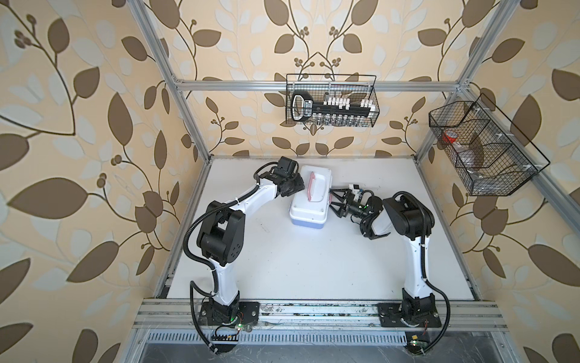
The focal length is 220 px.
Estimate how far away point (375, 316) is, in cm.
76.1
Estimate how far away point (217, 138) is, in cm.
117.9
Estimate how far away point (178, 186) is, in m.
1.009
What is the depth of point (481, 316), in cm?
76.4
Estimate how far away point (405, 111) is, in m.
1.047
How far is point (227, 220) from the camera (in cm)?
54.9
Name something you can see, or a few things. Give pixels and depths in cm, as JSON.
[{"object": "aluminium base rail", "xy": [151, 315], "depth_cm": 76.5}, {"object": "aluminium frame bar", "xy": [279, 86], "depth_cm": 91.4}, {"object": "black socket set holder", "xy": [330, 111], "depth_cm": 85.1}]
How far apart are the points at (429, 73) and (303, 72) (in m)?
0.514
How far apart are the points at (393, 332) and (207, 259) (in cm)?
63.7
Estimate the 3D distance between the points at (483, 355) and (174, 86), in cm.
145.8
